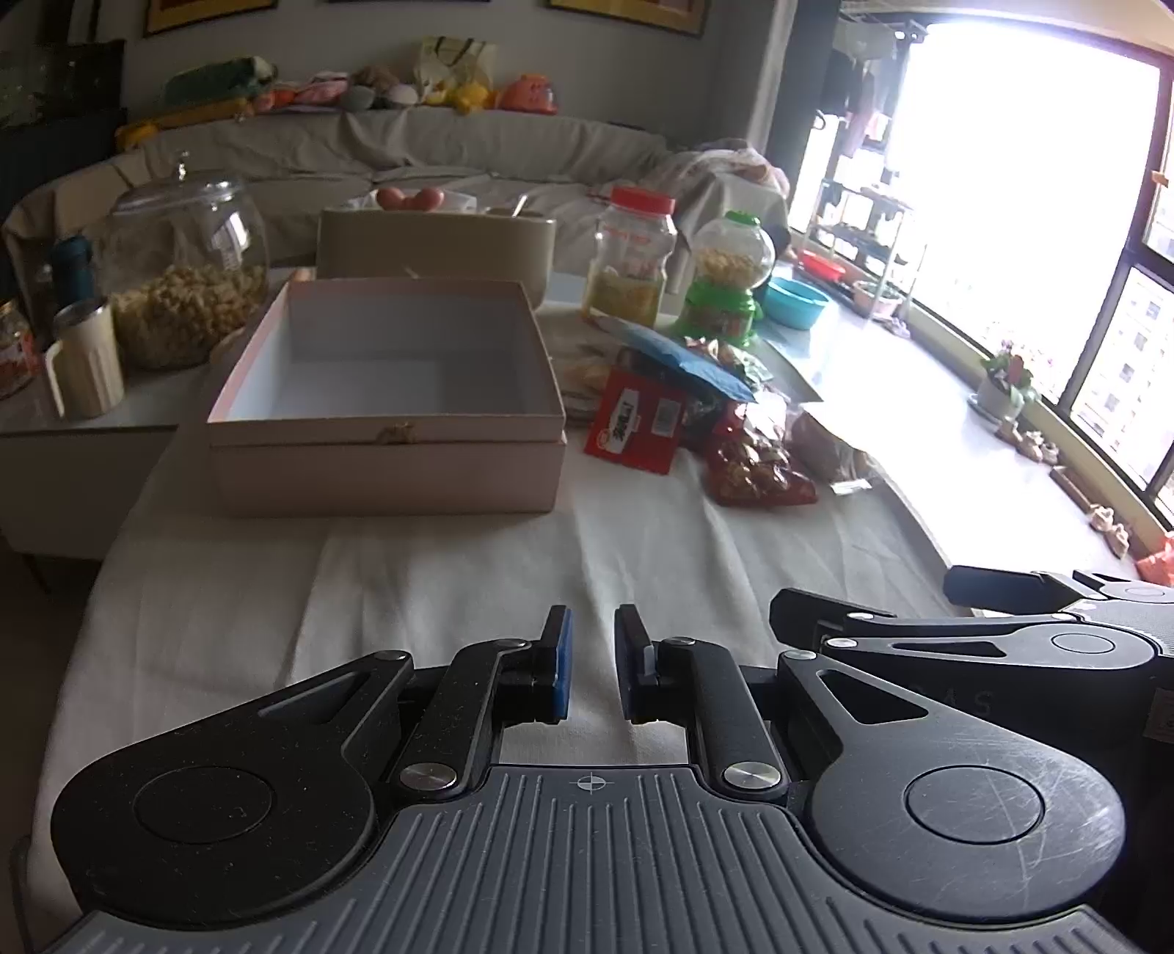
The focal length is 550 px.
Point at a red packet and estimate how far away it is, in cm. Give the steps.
Location: (637, 422)
Opposite edges: (600, 409), (679, 437)
Size in the image = sqrt((679 - 600)**2 + (437 - 409)**2) = 84 px
Actual size ~ 6.1 cm
Depth = focal length * actual size / size in the image = 550 * 6.1 / 84 = 39.9 cm
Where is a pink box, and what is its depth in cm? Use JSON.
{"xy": [368, 395], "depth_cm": 38.3}
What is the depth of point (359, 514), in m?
0.292
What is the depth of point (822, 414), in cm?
42.5
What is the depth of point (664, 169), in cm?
166.4
